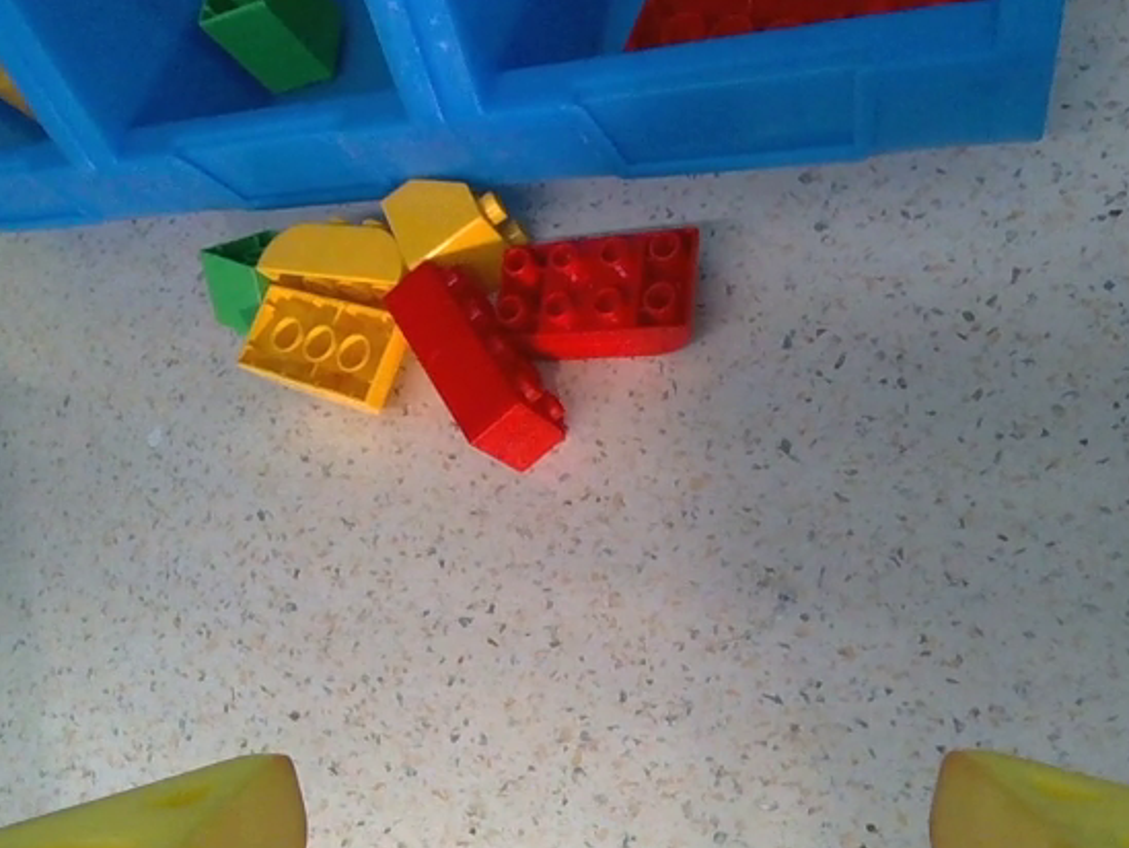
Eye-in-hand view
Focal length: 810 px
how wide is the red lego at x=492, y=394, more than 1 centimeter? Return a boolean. true
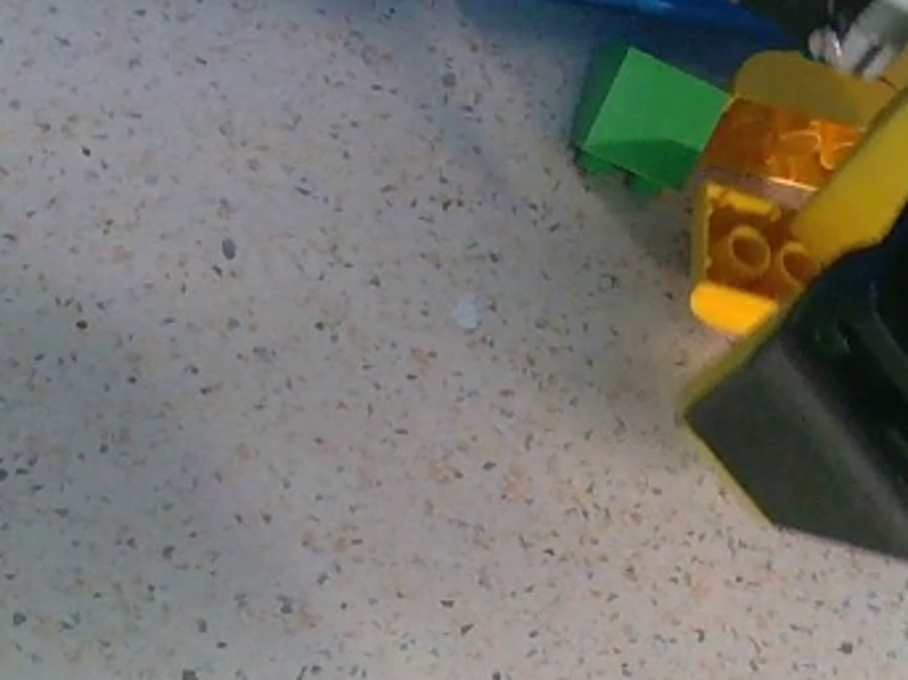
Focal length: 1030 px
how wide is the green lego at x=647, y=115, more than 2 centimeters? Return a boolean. true
